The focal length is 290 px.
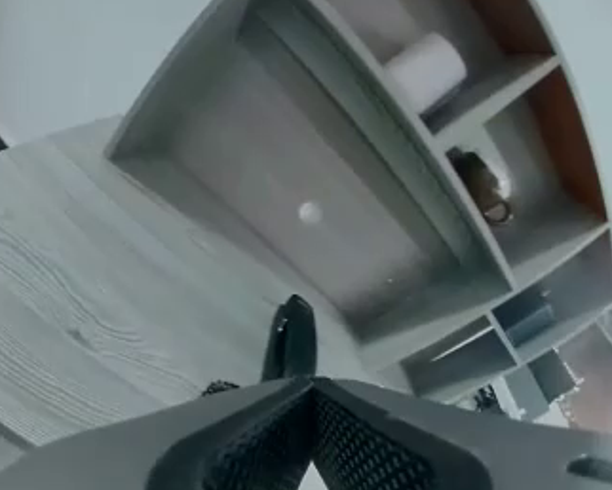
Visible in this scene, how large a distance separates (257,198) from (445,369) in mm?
639

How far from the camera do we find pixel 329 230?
0.56m

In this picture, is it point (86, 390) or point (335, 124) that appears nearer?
point (86, 390)

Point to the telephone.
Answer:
(291, 339)

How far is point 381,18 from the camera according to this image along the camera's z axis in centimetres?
35.3

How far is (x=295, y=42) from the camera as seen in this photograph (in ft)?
1.23

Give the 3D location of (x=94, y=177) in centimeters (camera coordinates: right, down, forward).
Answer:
(-27.7, -8.6, 32.1)

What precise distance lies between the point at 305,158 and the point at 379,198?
0.15 metres

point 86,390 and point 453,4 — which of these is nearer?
point 86,390

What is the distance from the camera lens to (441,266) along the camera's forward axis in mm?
578

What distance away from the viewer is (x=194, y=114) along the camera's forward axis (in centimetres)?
44.8

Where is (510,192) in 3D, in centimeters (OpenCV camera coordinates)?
(39.6, -9.9, 48.1)

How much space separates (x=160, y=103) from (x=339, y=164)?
0.30 metres

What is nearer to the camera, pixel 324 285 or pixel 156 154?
pixel 156 154

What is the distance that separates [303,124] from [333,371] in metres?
0.43

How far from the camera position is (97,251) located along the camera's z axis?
0.28 meters

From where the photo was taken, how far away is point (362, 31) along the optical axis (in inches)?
14.37

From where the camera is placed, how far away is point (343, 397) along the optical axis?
0.09 meters
